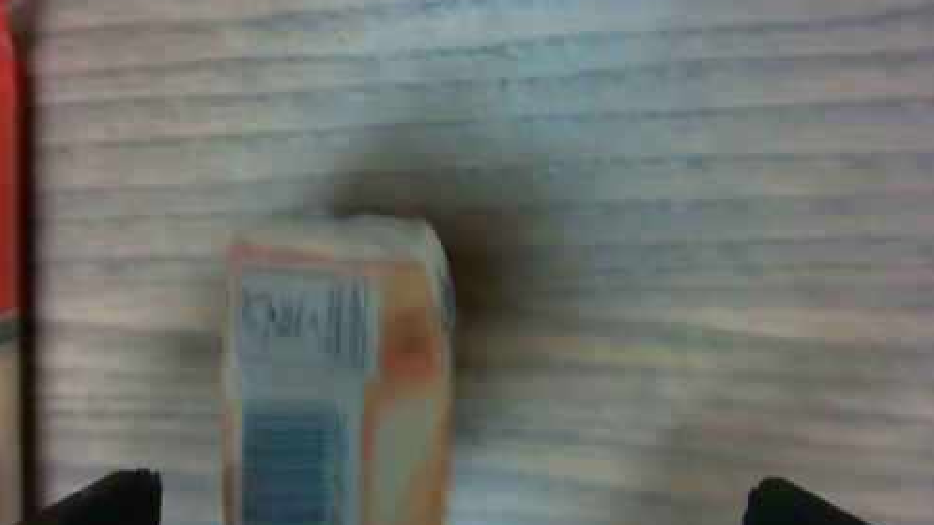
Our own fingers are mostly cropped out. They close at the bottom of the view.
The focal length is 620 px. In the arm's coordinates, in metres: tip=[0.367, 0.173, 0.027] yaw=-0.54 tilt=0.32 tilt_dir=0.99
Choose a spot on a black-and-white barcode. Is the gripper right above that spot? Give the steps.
Black-and-white barcode: pixel (292, 447)
Spot straight below the gripper: (449, 509)
Gap right in the picture ≈ -0.018 m
Gap up in the picture ≈ 0.018 m
Picture right, in the arm's axes = (cos(yaw), sin(yaw)) = (cos(-0.54), sin(-0.54)) = (0.858, -0.514)
Picture up, in the arm's axes = (-sin(yaw), cos(yaw)) = (0.514, 0.858)
Move = gap right × picture right + gap up × picture up = -0.018 × (0.858, -0.514) + 0.018 × (0.514, 0.858) = (-0.006, 0.025) m
New position = tip + move = (0.367, 0.173) + (-0.006, 0.025) = (0.361, 0.198) m
Length of the move = √((-0.006)² + 0.025²) = 0.026 m
Lined up (within 0.02 m)? 0.026 ≥ 0.02, so no
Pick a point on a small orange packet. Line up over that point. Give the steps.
Small orange packet: pixel (338, 320)
Spot straight below the gripper: (449, 509)
Gap right in the picture ≈ -0.013 m
Gap up in the picture ≈ 0.033 m
Picture right, in the arm's axes = (cos(yaw), sin(yaw)) = (cos(-0.54), sin(-0.54)) = (0.858, -0.514)
Picture up, in the arm's axes = (-sin(yaw), cos(yaw)) = (0.514, 0.858)
Move = gap right × picture right + gap up × picture up = -0.013 × (0.858, -0.514) + 0.033 × (0.514, 0.858) = (0.006, 0.035) m
New position = tip + move = (0.367, 0.173) + (0.006, 0.035) = (0.373, 0.208) m
Length of the move = √(0.006² + 0.035²) = 0.036 m
Lined up before moving (within 0.02 m)? 0.036 ≥ 0.02, so no
